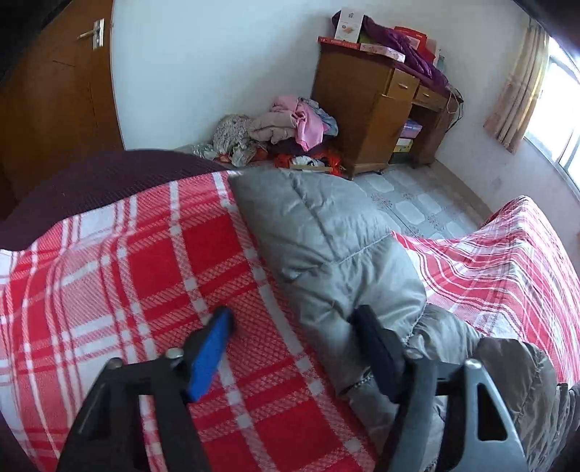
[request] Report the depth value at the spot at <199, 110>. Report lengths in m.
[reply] 0.99 metres
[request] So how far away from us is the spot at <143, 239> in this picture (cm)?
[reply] 12 centimetres
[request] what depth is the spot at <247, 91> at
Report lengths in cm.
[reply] 104 centimetres
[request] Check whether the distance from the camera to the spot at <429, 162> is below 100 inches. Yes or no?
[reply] Yes
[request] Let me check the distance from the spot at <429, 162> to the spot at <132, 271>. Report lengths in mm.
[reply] 2159 millimetres
